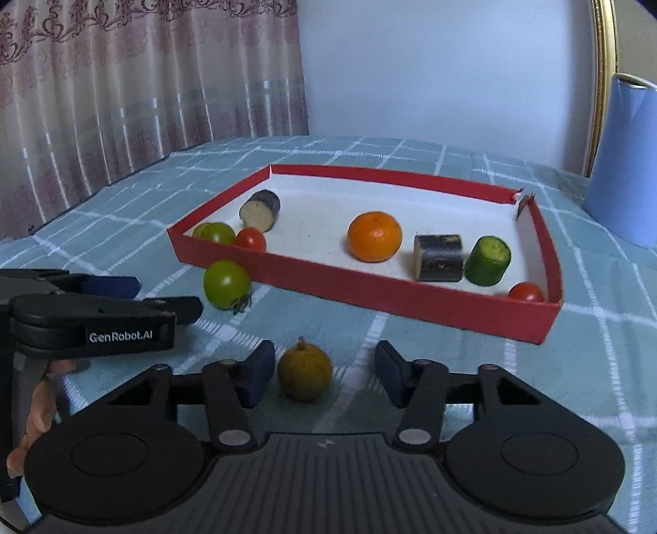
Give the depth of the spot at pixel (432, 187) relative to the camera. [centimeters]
Somewhere near 31.4 cm.
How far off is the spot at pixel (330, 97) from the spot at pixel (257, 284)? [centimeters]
Roughly 123.6 cm.
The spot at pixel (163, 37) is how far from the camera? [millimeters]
The spot at pixel (163, 37) sits about 726 mm away.
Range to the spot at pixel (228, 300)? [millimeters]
198 mm from the camera.
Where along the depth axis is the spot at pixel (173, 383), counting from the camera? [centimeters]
Around 8.0 cm.
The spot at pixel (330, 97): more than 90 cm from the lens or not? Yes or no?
Yes
